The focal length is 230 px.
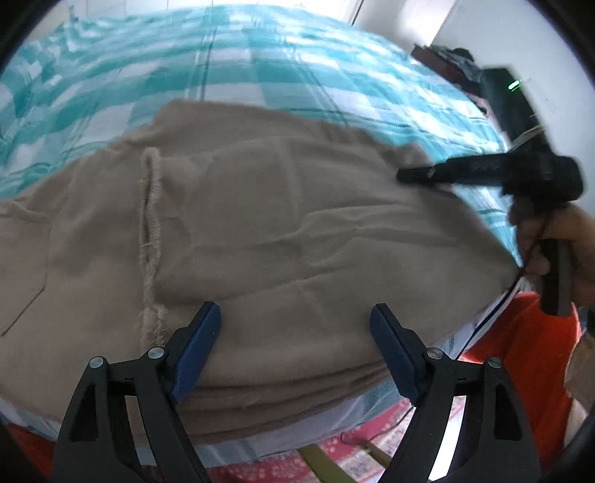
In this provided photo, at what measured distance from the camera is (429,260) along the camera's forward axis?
14.6 cm

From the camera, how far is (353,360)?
0.340ft

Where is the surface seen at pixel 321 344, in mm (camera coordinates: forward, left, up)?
(105, -13, -48)

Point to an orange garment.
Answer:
[520,365]

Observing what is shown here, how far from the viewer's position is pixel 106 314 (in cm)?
9.3

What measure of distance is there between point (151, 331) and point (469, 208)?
11.11 inches

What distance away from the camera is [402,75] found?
0.467 metres

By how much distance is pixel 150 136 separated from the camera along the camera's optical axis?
0.160 meters

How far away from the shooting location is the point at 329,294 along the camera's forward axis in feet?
0.399

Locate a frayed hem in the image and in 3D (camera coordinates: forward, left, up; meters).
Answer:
(151, 230), at (0.117, 0.085, 0.009)

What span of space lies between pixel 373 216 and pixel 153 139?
0.648 ft

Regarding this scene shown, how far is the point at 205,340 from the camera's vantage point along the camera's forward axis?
0.284 feet

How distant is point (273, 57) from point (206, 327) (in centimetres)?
44.4

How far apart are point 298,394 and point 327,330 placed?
0.036 m

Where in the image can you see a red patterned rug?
(282, 467)

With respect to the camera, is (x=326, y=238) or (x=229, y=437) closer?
(x=229, y=437)

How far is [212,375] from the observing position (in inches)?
3.40

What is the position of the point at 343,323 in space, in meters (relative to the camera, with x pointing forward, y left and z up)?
(0.114, -0.025, -0.041)

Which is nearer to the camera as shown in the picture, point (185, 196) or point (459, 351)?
point (185, 196)

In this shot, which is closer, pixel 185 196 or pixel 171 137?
pixel 185 196
